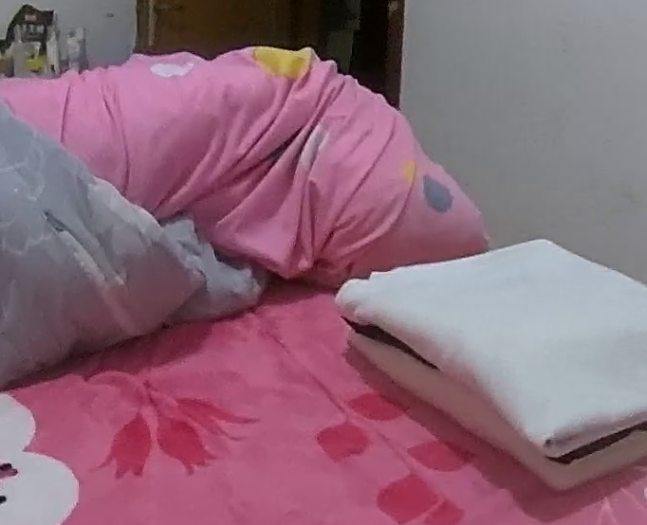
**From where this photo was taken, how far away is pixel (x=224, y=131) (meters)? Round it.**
0.78m

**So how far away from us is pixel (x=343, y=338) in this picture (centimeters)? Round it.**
72cm

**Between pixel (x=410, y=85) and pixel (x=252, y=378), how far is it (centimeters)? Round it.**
153cm

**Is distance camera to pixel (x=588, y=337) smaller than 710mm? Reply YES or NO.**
YES

